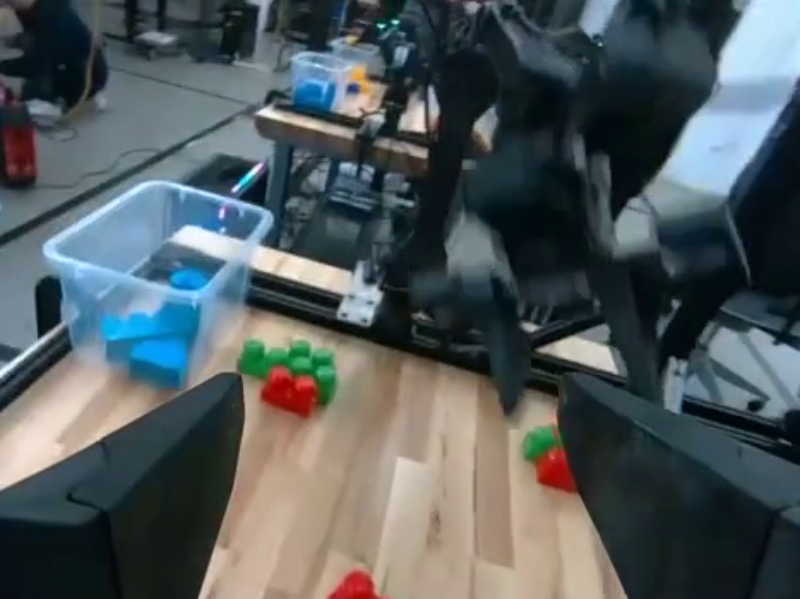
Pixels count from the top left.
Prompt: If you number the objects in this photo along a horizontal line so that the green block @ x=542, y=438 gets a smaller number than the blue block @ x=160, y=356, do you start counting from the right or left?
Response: Right

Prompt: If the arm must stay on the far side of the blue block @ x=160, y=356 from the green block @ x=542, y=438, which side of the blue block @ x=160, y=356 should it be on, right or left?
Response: Left

